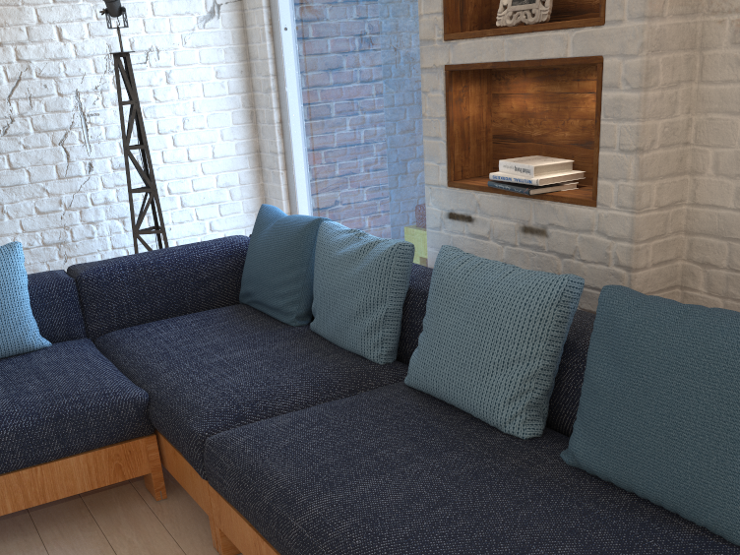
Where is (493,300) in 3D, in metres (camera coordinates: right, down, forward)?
(0.31, 0.06, 2.17)

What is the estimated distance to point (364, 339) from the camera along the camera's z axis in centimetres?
274

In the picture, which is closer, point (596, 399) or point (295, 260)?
point (596, 399)

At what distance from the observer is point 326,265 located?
2.96 metres

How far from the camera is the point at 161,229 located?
4.05 metres

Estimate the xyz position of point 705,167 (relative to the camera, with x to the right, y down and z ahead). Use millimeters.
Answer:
(845, -267, 2287)

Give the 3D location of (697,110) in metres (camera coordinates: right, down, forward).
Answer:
(0.82, -0.40, 2.29)

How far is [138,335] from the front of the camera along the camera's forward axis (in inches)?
127

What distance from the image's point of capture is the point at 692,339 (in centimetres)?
167

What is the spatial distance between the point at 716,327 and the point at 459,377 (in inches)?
28.6

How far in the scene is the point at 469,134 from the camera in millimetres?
2952

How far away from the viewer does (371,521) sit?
1734 millimetres

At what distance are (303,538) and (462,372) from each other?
0.65m

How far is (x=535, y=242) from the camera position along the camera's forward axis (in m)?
2.62

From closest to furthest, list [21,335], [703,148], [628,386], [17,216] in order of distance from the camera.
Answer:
1. [628,386]
2. [703,148]
3. [21,335]
4. [17,216]

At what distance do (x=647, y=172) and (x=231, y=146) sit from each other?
109 inches

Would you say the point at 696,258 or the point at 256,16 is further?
the point at 256,16

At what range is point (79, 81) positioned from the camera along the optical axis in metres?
4.18

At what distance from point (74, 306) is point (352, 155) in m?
1.44

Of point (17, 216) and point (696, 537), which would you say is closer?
point (696, 537)

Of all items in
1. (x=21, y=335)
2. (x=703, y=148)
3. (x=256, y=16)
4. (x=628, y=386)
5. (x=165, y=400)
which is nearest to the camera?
(x=628, y=386)

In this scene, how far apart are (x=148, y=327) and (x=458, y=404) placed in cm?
154

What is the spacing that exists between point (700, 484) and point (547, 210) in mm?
1123
